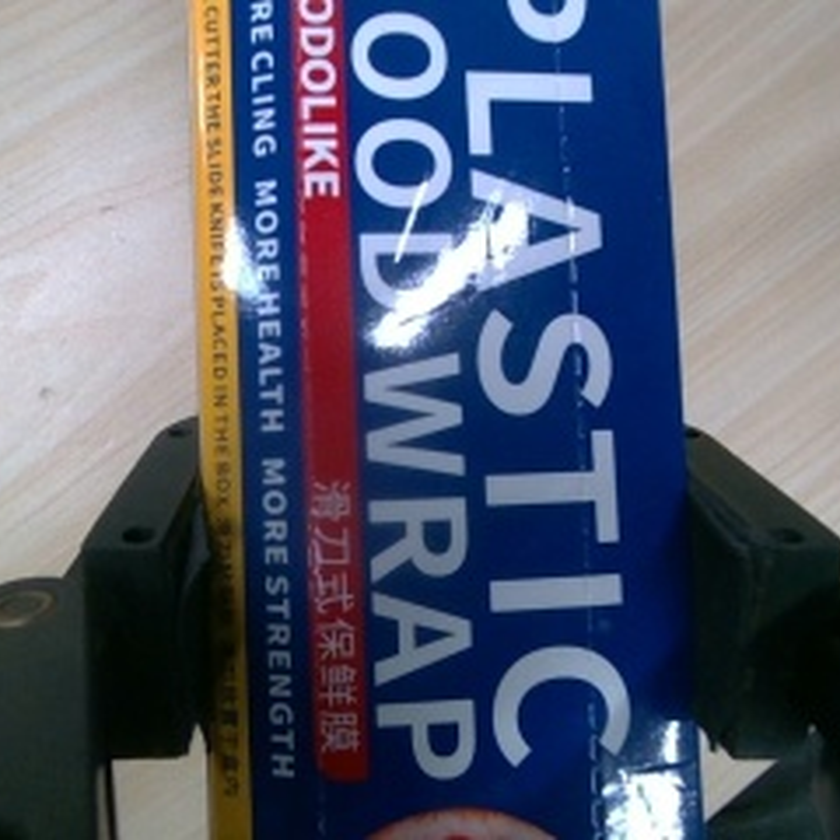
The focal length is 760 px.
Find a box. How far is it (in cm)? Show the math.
Location: (446, 435)
Edges: (204, 424), (680, 411)
Size in pixels = √((680 − 204)² + (424 − 411)²) = 476 px
Real size ≈ 5.2 cm
Depth = focal length × real size / size in pixels = 760 × 5.2 / 476 = 8.3 cm
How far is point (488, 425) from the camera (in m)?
0.082
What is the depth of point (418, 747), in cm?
7.9
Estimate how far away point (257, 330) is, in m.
0.083
